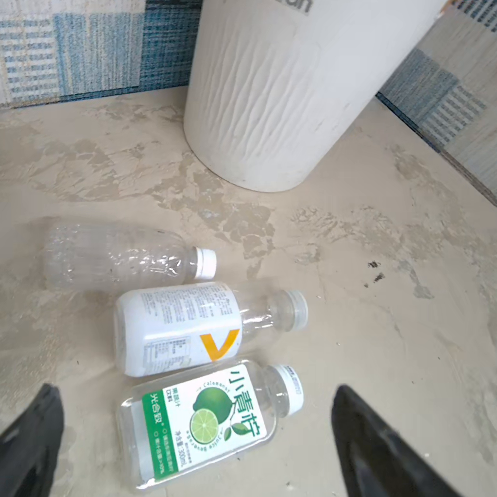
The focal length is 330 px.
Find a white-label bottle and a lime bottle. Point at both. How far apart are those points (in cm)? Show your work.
White-label bottle: at (181, 327), depth ≈ 26.2 cm
Lime bottle: at (197, 416), depth ≈ 25.4 cm
Gap in the image plane ≈ 6.4 cm
Depth gap = 26.2 - 25.4 = 0.8 cm
Distance = √(gap in the image plane² + depth gap²) = √(6.4² + 0.8²) = 6.4 cm
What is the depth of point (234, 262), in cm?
38.7
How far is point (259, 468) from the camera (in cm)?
27.9
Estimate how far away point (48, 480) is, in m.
0.085
